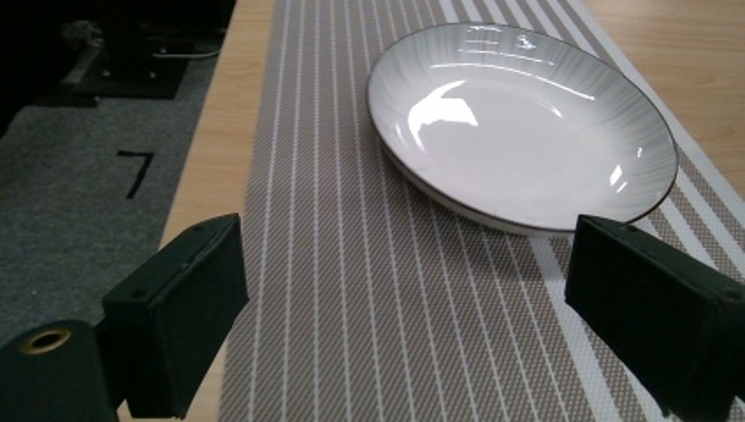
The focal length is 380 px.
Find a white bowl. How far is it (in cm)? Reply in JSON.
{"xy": [524, 132], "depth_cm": 25.5}
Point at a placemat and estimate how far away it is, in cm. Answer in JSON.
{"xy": [406, 322], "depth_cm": 17.3}
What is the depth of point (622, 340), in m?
0.073
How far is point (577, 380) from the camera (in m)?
0.164
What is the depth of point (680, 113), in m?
0.284
